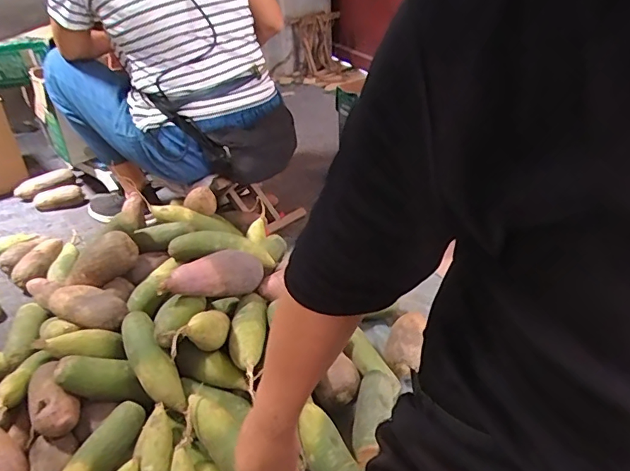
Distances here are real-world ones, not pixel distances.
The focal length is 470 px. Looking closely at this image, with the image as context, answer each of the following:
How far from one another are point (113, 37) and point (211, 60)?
0.229 meters

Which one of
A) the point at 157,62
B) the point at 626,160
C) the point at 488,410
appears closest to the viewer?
the point at 626,160

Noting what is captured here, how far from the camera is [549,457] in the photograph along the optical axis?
24.0cm

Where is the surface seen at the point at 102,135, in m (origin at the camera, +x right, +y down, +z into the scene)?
(-0.542, -0.257, 1.192)

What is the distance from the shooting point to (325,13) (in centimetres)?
266.5

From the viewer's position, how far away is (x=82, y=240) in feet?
4.111

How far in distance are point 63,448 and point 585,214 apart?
749 mm

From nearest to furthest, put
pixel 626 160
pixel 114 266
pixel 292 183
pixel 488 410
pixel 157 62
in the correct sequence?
pixel 626 160 → pixel 488 410 → pixel 114 266 → pixel 157 62 → pixel 292 183

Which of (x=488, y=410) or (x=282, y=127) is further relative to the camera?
(x=282, y=127)

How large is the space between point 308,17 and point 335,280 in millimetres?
2577

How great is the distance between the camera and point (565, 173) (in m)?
0.168

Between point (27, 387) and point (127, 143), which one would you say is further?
point (127, 143)

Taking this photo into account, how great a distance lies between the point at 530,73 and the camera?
0.539ft

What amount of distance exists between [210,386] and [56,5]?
88.3 centimetres

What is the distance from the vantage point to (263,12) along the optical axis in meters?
1.133

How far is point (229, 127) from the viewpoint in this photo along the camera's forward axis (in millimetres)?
1067

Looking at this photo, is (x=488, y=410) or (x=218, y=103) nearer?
(x=488, y=410)

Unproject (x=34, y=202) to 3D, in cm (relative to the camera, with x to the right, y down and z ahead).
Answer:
(-87.6, -10.2, 145.6)

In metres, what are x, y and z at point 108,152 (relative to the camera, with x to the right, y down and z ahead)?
(-0.547, -0.220, 1.237)

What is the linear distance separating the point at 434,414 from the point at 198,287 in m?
0.537

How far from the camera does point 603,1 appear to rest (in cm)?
14.8

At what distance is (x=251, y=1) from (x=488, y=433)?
109.1 cm

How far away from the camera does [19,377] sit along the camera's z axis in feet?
2.423
